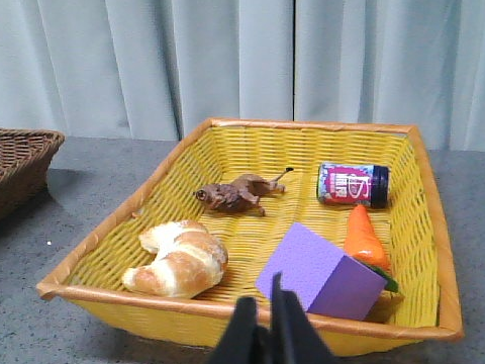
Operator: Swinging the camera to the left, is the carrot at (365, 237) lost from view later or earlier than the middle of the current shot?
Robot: earlier
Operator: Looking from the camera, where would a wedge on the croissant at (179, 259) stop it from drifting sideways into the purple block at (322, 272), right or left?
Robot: right
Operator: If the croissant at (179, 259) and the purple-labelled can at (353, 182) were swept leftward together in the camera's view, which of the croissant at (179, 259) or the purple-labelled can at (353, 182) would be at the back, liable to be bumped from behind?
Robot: the purple-labelled can
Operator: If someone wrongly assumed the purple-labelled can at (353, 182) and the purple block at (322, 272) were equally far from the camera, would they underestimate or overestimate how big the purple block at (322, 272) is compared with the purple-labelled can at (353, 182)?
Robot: overestimate
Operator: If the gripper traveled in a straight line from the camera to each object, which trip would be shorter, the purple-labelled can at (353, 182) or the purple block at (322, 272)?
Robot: the purple block
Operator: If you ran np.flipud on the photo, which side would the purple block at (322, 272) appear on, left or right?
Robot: right
